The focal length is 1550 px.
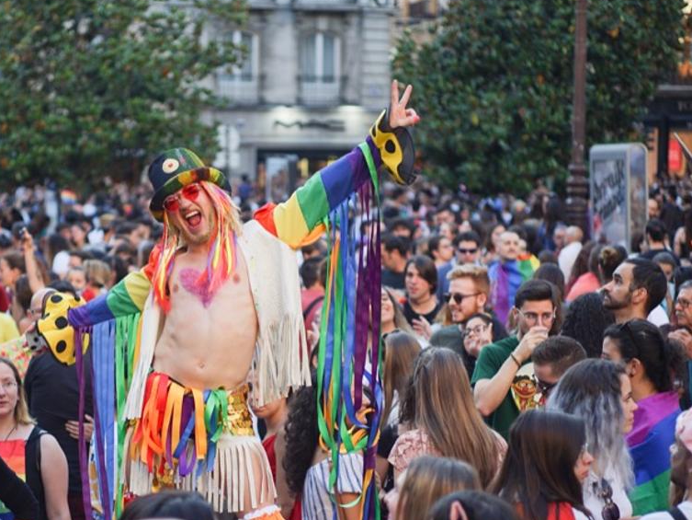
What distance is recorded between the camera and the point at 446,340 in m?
8.28

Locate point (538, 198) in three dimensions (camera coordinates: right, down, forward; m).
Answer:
(2.92, -0.94, 23.89)

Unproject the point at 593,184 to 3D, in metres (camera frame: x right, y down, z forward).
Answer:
(2.26, -0.69, 14.38)

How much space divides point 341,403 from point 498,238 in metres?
6.08

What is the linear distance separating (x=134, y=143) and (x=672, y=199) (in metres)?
9.24

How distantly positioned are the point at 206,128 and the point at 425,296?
20.0 m

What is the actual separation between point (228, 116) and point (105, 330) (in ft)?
122

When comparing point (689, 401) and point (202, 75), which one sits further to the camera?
point (202, 75)

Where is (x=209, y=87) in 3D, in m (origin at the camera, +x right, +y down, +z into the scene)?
(-3.61, -4.57, 41.06)

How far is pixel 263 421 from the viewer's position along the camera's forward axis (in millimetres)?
8158

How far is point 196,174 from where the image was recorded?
20.1 ft

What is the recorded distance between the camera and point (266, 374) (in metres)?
6.12

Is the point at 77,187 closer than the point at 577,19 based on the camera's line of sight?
No

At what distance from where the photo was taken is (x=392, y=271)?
11.6 meters

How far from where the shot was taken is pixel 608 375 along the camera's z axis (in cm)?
564

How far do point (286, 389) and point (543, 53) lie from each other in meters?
16.2

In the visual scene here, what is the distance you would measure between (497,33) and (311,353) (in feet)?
49.0

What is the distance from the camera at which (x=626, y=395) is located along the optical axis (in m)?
5.90

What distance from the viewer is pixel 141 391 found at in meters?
6.12

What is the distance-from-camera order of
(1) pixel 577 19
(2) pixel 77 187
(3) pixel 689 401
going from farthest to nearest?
(2) pixel 77 187 → (1) pixel 577 19 → (3) pixel 689 401

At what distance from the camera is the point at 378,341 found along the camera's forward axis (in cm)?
635

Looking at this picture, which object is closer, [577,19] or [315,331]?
[315,331]

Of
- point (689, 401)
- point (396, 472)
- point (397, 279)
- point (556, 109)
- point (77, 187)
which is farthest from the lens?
point (77, 187)
